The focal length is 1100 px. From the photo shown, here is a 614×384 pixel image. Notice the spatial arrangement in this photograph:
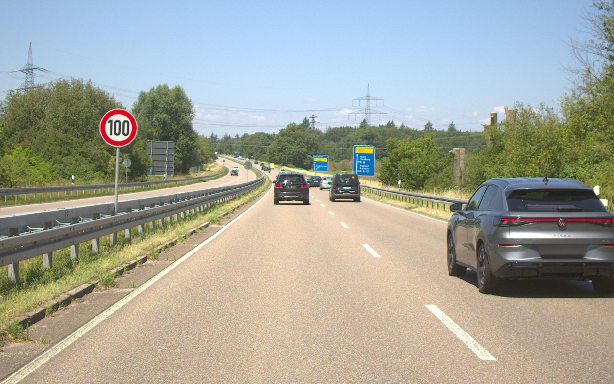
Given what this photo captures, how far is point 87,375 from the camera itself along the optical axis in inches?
327

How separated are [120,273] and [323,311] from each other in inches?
152

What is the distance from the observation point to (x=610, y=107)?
46.5 metres

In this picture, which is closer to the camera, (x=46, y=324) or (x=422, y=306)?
(x=46, y=324)

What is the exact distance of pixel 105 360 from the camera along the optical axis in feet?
29.5

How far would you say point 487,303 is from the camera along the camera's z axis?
13257 mm

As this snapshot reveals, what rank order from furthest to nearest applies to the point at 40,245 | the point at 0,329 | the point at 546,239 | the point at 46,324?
the point at 40,245
the point at 546,239
the point at 46,324
the point at 0,329

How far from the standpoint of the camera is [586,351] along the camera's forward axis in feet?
31.7

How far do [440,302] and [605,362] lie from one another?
4.35 metres

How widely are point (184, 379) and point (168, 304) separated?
4672mm

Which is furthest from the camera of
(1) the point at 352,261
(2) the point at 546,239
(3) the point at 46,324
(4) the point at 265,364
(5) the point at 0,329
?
(1) the point at 352,261

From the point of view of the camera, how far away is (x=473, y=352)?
9.50 m

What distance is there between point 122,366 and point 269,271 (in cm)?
898

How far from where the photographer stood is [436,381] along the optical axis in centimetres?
816

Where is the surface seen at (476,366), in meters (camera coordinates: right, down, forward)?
(1.39, 1.43, 8.83)

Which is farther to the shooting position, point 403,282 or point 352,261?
point 352,261

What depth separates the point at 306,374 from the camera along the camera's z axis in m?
8.34

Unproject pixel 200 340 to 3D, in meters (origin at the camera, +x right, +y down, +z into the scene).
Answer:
(-0.98, 1.41, 10.21)

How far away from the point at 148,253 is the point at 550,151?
29785 millimetres

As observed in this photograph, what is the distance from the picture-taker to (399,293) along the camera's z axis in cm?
1435

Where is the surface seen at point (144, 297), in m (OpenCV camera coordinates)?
(-2.01, 1.36, 13.76)

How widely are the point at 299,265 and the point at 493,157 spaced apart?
49.6 metres

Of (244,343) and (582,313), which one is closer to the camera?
(244,343)
